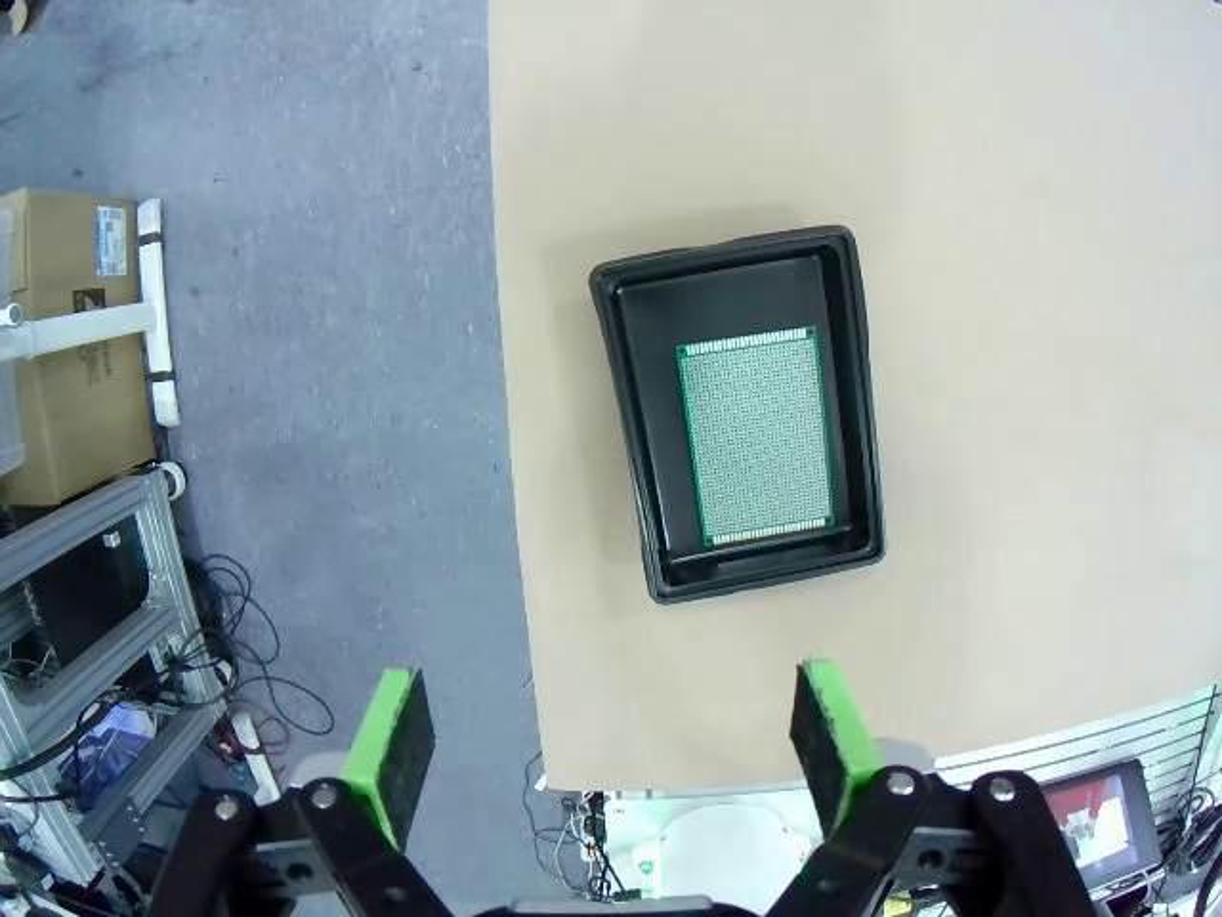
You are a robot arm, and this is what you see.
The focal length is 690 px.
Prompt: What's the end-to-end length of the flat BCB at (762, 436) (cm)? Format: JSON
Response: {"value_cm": 11.9}

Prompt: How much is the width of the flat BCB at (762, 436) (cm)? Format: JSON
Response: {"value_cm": 8.0}

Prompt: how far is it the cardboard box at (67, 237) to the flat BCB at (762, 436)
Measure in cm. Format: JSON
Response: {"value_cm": 134.0}

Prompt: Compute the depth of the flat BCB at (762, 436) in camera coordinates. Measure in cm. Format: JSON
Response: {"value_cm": 38.6}

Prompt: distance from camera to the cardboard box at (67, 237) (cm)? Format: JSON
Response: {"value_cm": 96.8}

